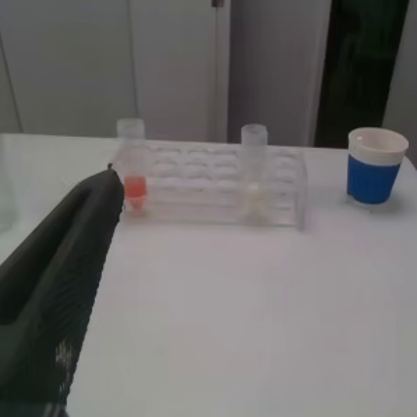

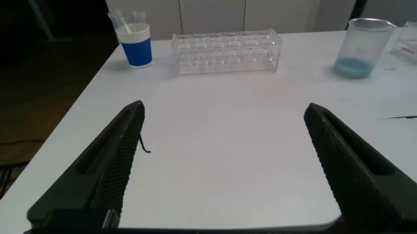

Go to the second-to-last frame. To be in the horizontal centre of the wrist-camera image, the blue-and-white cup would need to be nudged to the left.
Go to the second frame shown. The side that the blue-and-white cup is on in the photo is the left.
